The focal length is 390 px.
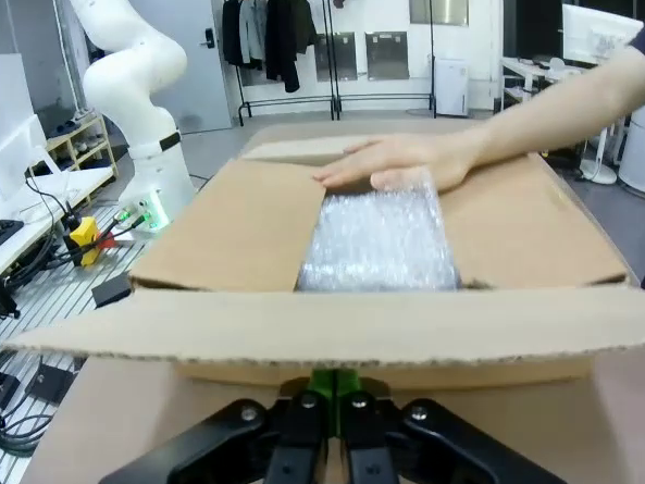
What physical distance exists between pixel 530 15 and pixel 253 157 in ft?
13.933

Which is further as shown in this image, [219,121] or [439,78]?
[219,121]

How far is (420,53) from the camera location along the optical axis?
358.0 centimetres

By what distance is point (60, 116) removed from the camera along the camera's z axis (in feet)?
9.431

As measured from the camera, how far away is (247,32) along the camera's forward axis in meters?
3.382

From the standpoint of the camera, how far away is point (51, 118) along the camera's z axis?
2.776 m

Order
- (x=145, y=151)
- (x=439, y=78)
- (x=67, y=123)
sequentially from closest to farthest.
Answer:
(x=145, y=151) → (x=67, y=123) → (x=439, y=78)

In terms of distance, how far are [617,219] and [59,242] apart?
281.2 cm

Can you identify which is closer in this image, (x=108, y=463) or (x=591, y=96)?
(x=108, y=463)

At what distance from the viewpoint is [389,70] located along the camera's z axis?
3724mm

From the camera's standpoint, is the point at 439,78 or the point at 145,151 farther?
the point at 439,78

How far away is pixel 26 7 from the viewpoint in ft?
6.980

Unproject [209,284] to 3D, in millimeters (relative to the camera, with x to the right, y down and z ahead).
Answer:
(-75, 28, 250)

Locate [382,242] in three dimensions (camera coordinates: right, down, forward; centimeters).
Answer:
(4.7, 0.0, 30.3)

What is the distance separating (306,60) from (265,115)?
76.9cm

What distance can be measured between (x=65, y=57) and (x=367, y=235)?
149.93 inches

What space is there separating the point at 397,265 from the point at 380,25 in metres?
3.899

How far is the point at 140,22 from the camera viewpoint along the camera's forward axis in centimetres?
64.5

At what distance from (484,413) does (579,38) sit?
9.547 ft

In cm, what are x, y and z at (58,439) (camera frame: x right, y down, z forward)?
(-22.9, 17.1, 25.0)

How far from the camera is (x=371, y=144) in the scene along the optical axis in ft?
1.424

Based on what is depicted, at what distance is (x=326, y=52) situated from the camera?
3672 mm

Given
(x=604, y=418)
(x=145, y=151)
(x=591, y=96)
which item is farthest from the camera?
(x=145, y=151)
